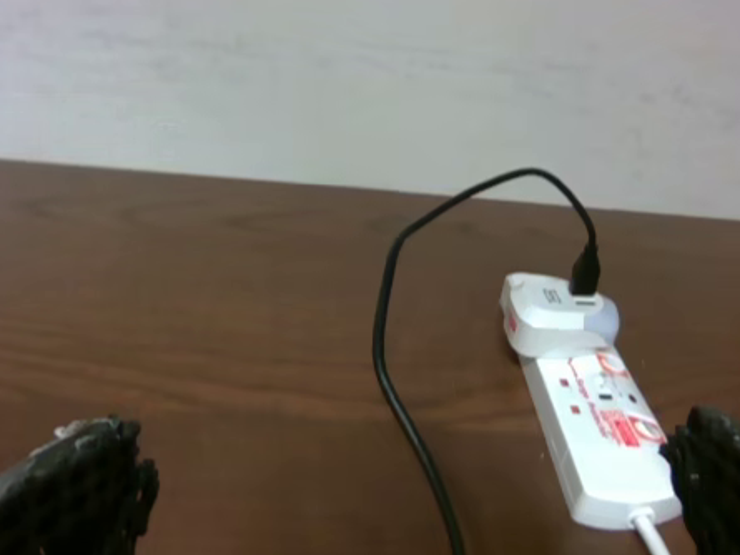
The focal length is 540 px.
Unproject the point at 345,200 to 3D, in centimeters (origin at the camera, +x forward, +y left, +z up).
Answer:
(58.6, 2.6, 8.4)

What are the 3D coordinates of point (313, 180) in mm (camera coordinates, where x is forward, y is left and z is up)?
(615, 64, 111)

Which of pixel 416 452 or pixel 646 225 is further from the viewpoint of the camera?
pixel 646 225

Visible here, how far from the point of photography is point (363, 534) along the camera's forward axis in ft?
0.851

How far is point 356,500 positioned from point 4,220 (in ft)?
1.402

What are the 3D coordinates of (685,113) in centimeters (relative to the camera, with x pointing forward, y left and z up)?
(56.1, -34.1, 17.7)

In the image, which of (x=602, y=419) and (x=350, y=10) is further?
(x=350, y=10)

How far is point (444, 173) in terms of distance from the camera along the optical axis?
0.606 meters

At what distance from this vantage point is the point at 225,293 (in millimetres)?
422

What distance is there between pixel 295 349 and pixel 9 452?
0.165 meters

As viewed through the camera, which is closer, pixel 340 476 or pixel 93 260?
pixel 340 476

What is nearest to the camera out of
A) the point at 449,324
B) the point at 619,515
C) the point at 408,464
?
the point at 619,515

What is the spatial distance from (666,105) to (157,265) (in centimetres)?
53.2

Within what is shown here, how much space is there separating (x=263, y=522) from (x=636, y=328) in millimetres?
311

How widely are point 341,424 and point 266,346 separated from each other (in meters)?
0.087

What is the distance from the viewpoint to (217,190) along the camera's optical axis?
0.586 metres

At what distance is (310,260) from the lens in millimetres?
474

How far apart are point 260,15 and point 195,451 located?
42.1cm

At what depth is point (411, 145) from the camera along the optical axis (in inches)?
23.24

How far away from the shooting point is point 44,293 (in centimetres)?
40.9

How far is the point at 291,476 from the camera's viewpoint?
28.5cm

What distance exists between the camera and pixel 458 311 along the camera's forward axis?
419mm

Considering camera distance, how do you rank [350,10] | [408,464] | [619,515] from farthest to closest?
[350,10] → [408,464] → [619,515]
